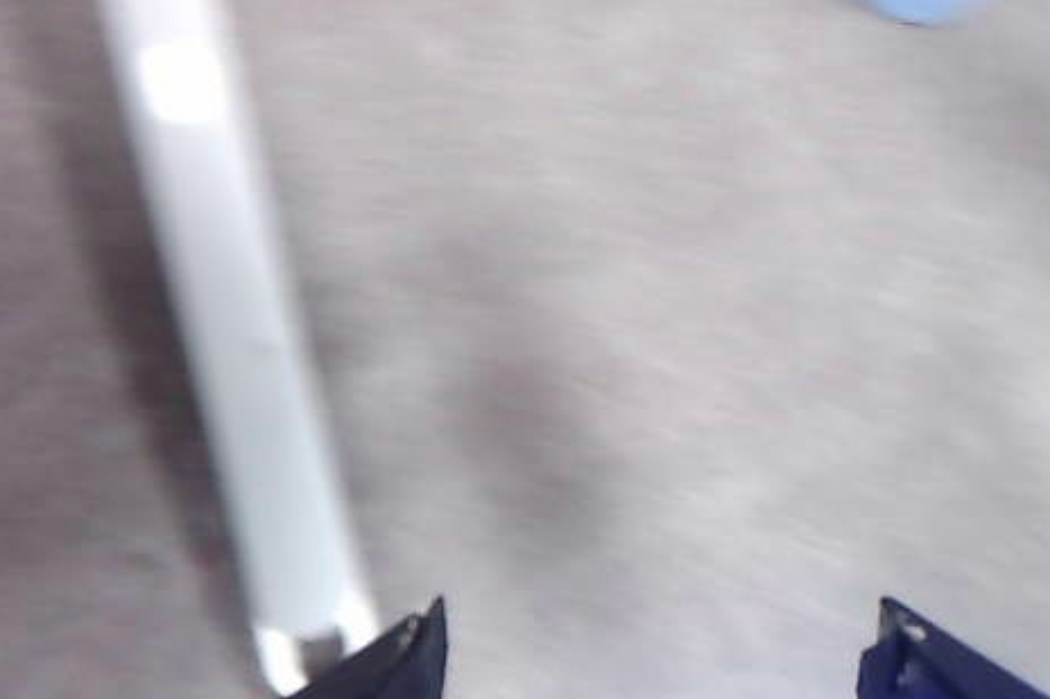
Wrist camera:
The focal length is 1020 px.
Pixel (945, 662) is 14 centimeters above the floor.
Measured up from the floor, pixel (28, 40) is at 0 centimeters.
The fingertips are 9 centimeters off the floor.
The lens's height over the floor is 21 centimeters.
